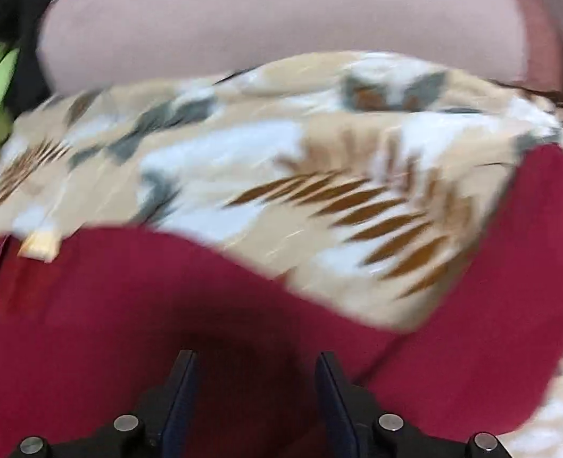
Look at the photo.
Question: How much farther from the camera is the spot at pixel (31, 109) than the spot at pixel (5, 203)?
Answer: 8.1 centimeters

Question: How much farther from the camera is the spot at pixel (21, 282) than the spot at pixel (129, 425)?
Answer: 12.8 centimeters

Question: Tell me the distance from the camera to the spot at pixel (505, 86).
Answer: 29.8 centimeters

